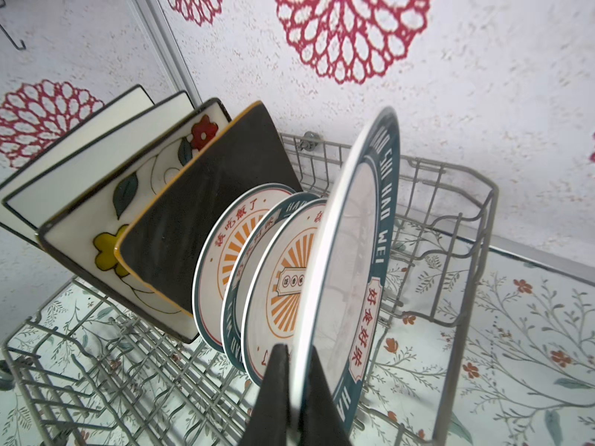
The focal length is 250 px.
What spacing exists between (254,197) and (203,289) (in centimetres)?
9.3

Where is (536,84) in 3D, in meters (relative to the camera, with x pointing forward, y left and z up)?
(0.253, -0.243, 0.132)

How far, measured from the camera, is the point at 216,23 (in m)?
0.410

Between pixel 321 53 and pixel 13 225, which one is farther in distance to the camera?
pixel 321 53

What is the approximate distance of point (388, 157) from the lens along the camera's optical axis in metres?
0.156

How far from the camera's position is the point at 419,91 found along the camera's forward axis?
1.035 feet

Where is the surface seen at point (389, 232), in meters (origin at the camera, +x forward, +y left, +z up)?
(0.196, -0.072, -0.006)

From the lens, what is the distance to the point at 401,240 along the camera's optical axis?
0.380 m

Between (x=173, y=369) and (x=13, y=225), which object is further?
(x=173, y=369)

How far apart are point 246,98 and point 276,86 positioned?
8.8 cm

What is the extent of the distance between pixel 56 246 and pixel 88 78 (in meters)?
0.381

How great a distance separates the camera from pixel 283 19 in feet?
1.134

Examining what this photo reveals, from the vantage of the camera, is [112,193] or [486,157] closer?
[112,193]

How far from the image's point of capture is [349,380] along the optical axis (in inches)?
6.29

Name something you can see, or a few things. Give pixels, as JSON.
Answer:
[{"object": "held plate", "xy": [358, 247]}]

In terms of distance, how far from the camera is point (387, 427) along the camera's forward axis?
25.8 cm

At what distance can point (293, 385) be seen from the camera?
0.072 metres

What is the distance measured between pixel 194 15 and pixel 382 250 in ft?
1.609
